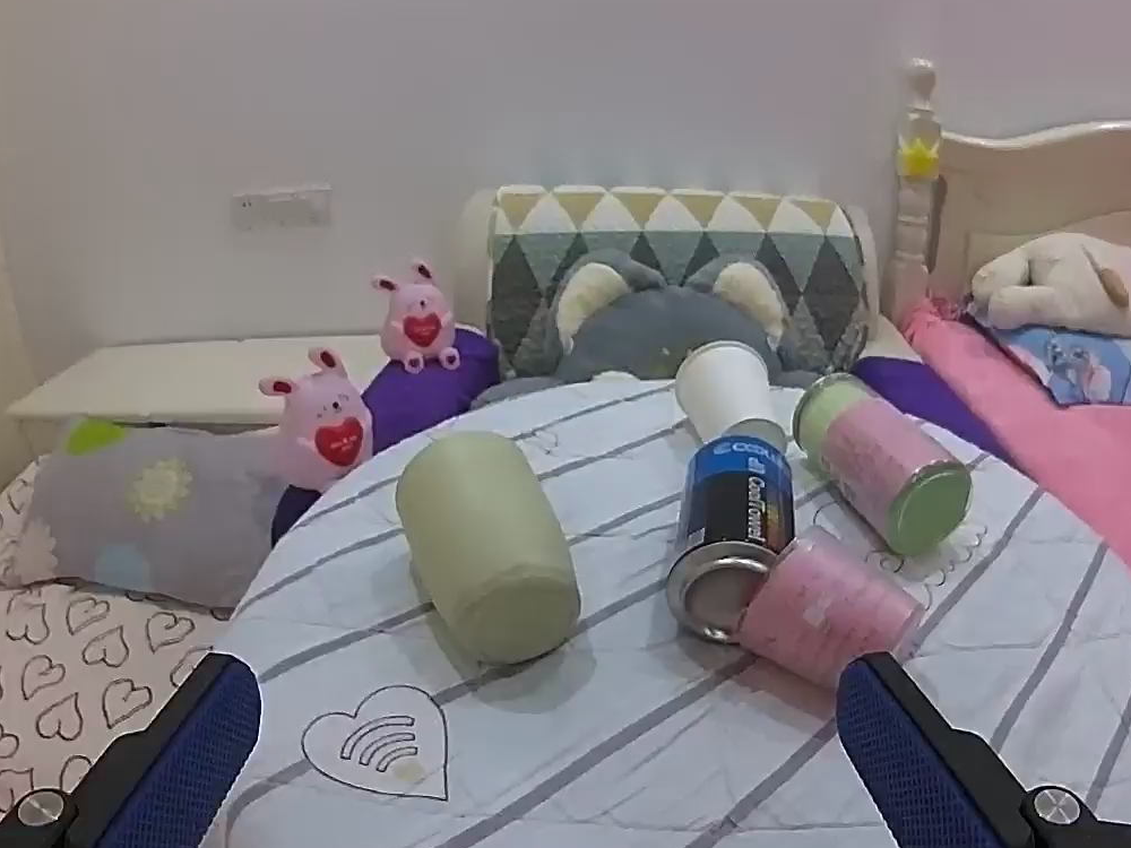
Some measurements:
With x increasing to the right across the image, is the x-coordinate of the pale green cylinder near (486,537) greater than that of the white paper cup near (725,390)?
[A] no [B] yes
[A]
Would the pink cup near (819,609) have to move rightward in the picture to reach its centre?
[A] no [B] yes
[A]
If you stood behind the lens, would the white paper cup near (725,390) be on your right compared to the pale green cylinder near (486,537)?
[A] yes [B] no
[A]
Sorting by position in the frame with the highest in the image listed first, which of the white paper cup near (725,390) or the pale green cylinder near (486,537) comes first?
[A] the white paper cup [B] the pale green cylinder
[A]
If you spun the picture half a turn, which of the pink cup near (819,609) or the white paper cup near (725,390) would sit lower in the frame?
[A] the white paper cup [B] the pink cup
[A]
